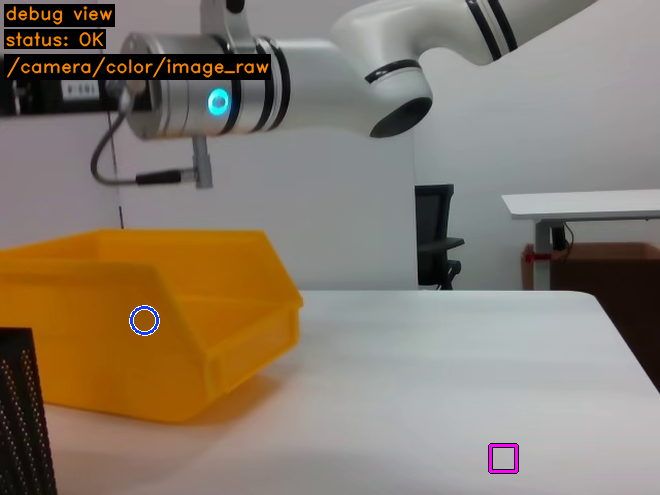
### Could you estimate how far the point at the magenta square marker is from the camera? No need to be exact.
15 inches.

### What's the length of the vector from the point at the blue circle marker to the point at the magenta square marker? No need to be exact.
10 inches.

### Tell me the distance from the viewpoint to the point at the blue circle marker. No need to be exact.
17 inches.

